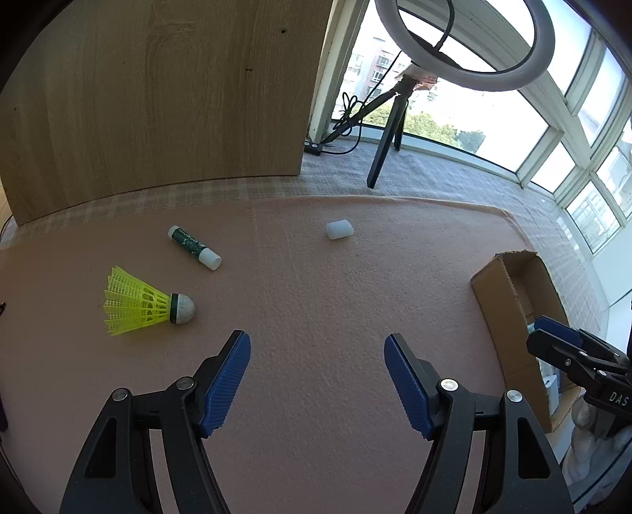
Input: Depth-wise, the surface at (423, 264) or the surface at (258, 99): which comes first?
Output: the surface at (258, 99)
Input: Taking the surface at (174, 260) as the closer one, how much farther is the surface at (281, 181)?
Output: 10.2 centimeters
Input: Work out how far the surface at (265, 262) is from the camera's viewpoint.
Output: 24.6 centimeters
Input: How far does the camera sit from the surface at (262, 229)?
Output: 26.9 centimeters
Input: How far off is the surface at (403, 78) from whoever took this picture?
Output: 27.4 centimeters
